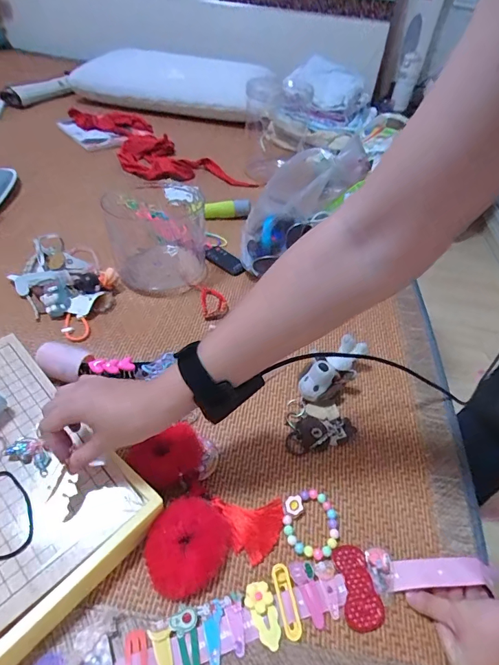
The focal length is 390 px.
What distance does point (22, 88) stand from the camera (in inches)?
46.45

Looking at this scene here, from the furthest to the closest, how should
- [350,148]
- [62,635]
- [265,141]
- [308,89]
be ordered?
1. [265,141]
2. [308,89]
3. [350,148]
4. [62,635]

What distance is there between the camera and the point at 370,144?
0.74 meters

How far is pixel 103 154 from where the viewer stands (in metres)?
1.06

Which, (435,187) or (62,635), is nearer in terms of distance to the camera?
(435,187)

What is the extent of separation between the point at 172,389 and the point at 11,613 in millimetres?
216

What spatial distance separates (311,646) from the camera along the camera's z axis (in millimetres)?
340

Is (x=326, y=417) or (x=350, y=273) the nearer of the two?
(x=350, y=273)

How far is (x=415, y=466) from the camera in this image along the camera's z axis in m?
0.47

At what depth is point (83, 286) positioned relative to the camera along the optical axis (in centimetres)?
62.2

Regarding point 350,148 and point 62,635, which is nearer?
point 62,635

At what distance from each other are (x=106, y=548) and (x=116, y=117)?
1.17 meters

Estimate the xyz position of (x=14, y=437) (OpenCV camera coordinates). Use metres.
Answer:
(-0.242, 0.108, 0.404)

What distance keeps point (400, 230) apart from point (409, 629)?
363mm

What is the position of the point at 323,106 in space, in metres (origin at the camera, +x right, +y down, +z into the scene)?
(0.206, -0.629, 1.094)

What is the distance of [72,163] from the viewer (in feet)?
3.27

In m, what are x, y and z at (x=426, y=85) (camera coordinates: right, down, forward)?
(0.754, -1.053, 1.673)

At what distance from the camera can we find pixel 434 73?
1660mm

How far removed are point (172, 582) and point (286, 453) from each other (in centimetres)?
18.1

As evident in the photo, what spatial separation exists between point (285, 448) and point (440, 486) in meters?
0.18

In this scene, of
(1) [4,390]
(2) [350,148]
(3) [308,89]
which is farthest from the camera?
(3) [308,89]

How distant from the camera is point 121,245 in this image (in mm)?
679

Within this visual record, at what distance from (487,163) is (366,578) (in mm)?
371
